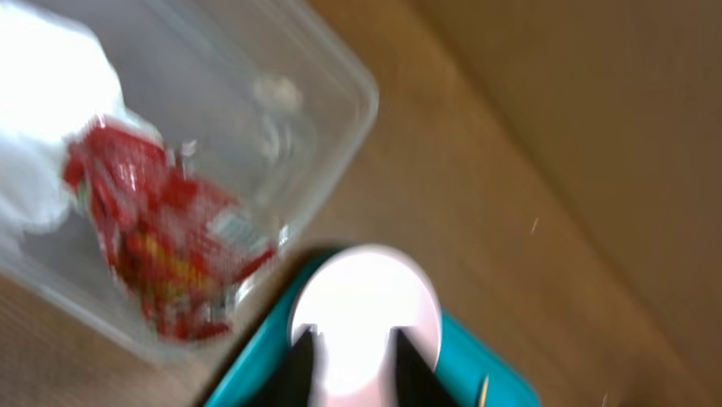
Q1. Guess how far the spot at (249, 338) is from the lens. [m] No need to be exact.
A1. ~0.28m

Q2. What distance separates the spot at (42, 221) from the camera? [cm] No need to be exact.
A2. ~23cm

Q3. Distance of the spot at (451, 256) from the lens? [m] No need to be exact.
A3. ~0.39m

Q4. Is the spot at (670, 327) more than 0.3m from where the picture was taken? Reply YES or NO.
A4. YES

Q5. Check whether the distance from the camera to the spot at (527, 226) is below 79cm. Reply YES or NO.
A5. YES

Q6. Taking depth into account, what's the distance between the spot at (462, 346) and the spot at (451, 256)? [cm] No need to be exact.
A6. ~8cm

